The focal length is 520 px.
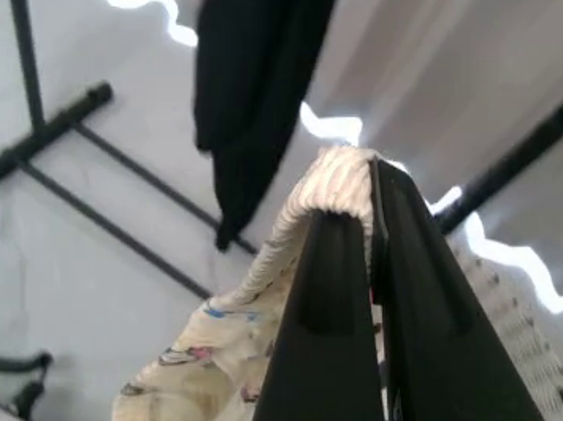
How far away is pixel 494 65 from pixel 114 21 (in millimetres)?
935

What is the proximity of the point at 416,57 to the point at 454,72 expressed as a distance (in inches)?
3.60

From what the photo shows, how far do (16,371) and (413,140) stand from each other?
97.3 cm

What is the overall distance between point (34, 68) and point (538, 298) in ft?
4.195

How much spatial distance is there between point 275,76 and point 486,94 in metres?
0.694

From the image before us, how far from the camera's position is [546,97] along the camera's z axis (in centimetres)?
104.4

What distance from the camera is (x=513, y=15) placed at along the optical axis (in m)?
0.963

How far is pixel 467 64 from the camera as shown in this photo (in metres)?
1.080

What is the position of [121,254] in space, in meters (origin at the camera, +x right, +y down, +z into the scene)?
(-0.316, 0.085, 1.056)

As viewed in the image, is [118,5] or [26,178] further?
[118,5]

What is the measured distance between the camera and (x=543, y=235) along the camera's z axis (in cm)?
129.4

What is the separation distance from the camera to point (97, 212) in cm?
108.3

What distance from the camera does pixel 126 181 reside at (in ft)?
3.721

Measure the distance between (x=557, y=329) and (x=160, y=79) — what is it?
118.9 cm

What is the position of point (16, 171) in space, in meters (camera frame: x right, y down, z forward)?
(-0.531, -0.080, 1.076)

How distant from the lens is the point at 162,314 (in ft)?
3.348

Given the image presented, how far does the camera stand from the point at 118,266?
1.040m

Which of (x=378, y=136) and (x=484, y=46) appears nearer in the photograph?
(x=484, y=46)

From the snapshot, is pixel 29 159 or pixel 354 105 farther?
pixel 354 105

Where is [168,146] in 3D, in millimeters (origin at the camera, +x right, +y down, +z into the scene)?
(-257, -150, 1207)

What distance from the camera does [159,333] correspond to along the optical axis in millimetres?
1001
